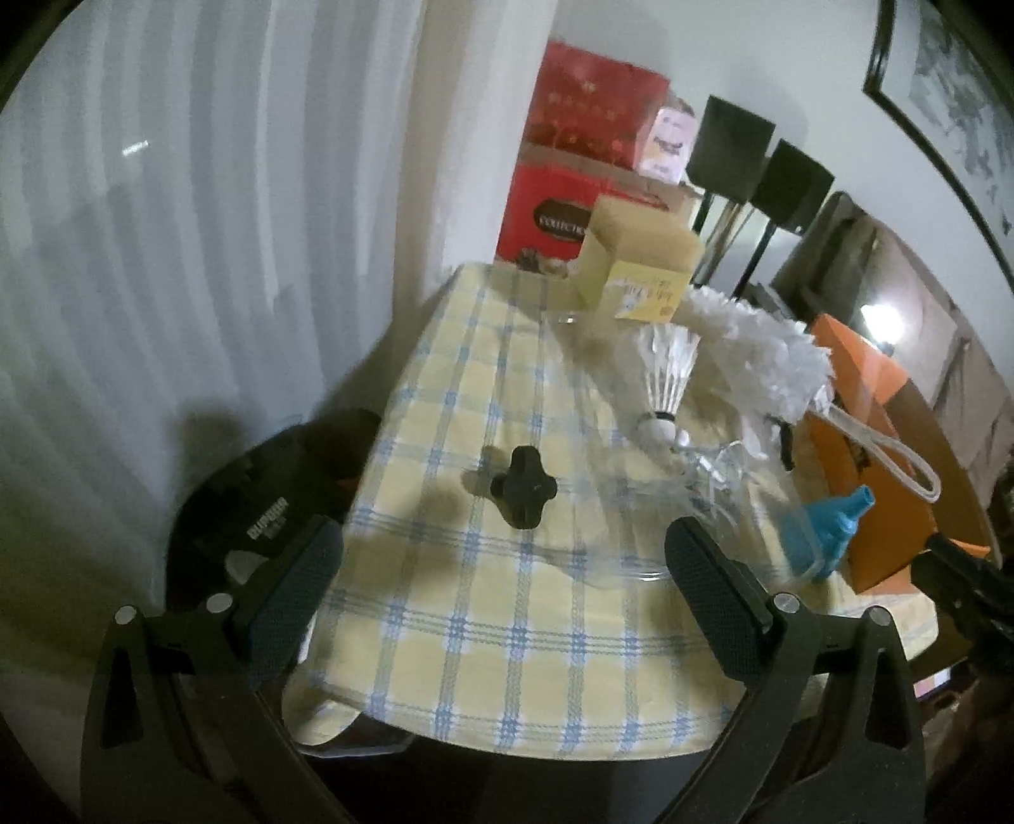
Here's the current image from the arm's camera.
**Question:** narrower than 0.04 m, the black cross-shaped knob?
**Answer:** yes

**Question:** the yellow plaid cloth vs the shuttlecock located at (656, 355), which is further away
Tell me briefly.
**Answer:** The shuttlecock.

**Question:** What's the depth to the black cross-shaped knob? Answer in a sentence.
**Answer:** It's about 0.204 m away.

